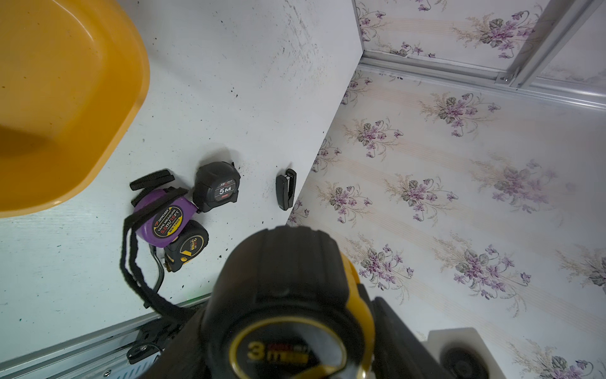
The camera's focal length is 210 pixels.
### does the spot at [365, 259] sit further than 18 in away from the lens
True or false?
true

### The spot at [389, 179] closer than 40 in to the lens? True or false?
true

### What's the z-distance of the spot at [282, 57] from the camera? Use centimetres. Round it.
It's roughly 38 cm from the lens.

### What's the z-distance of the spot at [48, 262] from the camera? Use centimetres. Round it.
Estimated at 23 cm.

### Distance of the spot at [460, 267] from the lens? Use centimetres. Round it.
It's 53 cm away.

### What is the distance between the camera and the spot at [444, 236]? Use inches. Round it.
I'd estimate 22 in.

